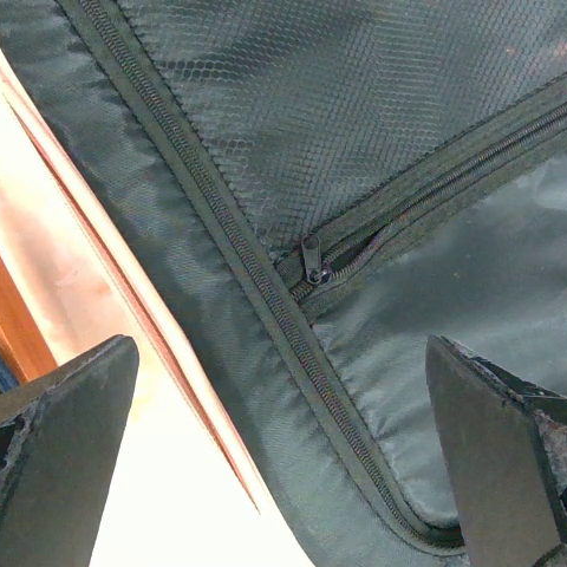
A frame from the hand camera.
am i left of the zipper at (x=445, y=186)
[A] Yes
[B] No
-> [A]
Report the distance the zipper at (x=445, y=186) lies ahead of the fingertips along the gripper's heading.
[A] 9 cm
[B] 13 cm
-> [B]
